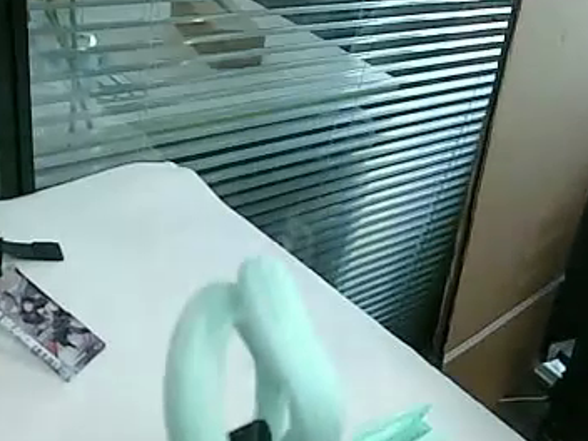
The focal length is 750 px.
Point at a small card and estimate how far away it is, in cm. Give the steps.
Position in the image: (15, 301)
Edges: (20, 340), (52, 301)
Size in the image = √((52 - 20)² + (340 - 301)²) = 50 px
Actual size ≈ 3.8 cm
Depth = focal length × actual size / size in the image = 750 × 3.8 / 50 = 57.0 cm
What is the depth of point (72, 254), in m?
0.662
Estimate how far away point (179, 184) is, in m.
0.777
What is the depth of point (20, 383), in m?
0.547
